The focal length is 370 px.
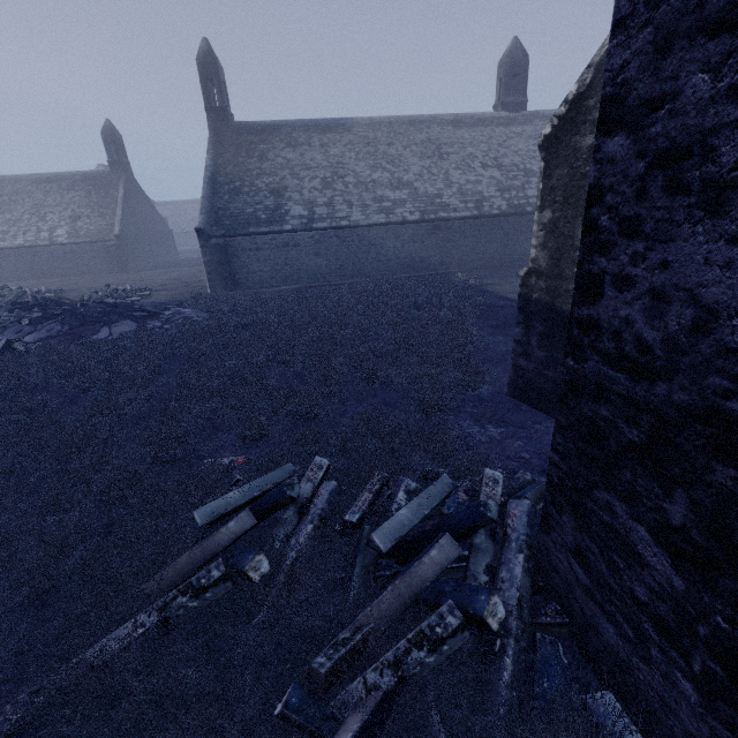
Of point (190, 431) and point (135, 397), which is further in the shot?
point (135, 397)

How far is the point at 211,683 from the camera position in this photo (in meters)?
2.61

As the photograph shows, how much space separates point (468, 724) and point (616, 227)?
9.75ft

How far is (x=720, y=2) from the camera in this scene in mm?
1414

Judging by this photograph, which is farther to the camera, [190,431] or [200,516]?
[190,431]

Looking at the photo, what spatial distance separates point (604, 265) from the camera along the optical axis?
2129 mm

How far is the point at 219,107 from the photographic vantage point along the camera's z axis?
21.7 metres

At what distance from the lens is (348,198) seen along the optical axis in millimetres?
20547

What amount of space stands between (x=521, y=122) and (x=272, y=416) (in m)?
28.0

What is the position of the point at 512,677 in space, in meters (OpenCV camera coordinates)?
(0.91, 1.96, 2.34)

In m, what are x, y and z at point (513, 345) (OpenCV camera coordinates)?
(2.52, -0.41, 6.43)

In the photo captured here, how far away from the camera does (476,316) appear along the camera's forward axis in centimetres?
1197

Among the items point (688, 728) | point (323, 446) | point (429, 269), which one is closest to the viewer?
point (688, 728)

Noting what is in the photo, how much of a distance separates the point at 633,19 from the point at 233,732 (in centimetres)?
443

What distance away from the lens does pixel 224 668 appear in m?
2.67

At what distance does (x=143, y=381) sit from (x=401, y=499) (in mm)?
6665

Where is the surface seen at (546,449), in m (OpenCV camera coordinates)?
(2.52, 1.14, 5.26)

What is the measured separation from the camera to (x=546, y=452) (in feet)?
17.0

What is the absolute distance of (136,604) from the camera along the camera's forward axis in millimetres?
3082

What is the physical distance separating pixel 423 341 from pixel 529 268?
3.67m

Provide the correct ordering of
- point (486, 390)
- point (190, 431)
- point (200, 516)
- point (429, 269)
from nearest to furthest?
point (200, 516) → point (190, 431) → point (486, 390) → point (429, 269)

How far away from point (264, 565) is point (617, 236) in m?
3.52

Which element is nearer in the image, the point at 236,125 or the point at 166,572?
the point at 166,572
